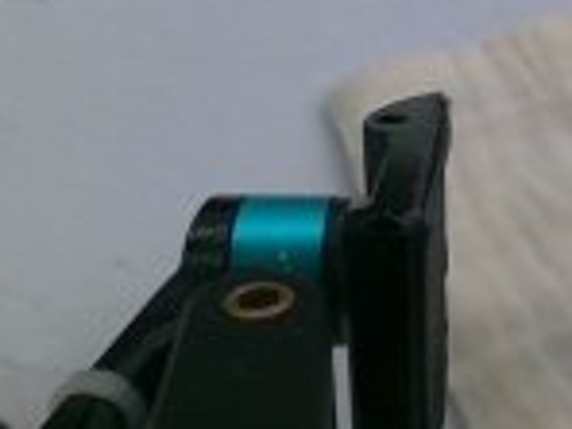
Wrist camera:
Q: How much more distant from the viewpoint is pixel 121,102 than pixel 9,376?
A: Pixel 121,102 is 2.9 cm farther back.
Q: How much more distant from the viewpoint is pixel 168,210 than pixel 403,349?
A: Pixel 168,210 is 9.3 cm farther back.
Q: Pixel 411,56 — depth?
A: 19.1 cm, roughly.
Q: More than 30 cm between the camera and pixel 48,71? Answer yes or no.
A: No.
